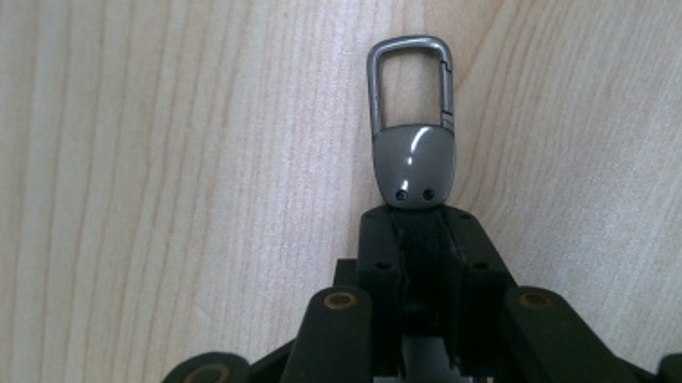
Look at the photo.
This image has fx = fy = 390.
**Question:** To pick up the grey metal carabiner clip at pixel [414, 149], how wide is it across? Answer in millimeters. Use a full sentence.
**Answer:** The grey metal carabiner clip at pixel [414, 149] is roughly 20 mm across.

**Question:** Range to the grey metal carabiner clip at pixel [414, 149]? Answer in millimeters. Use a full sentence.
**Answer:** Seen from the camera, the grey metal carabiner clip at pixel [414, 149] lies at a depth of 83 mm.

